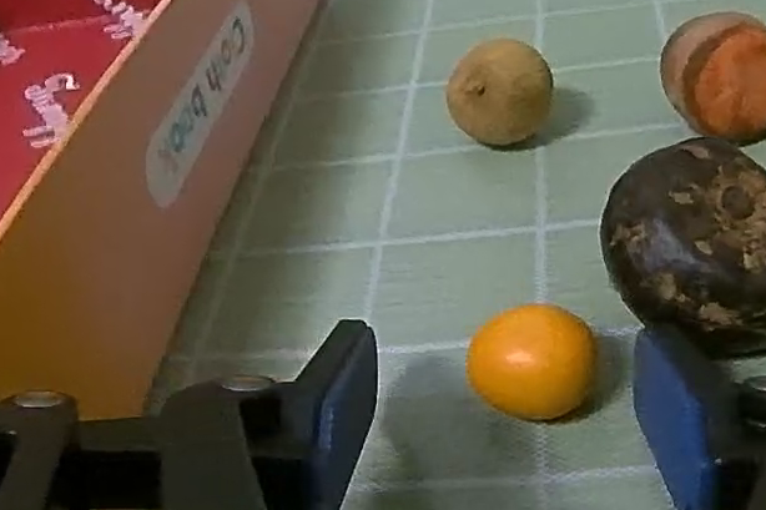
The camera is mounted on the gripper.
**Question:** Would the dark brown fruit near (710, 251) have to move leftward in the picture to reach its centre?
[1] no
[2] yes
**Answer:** [2] yes

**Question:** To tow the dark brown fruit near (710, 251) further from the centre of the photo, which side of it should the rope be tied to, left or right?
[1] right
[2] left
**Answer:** [1] right

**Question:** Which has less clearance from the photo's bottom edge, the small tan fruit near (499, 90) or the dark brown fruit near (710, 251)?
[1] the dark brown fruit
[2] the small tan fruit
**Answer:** [1] the dark brown fruit

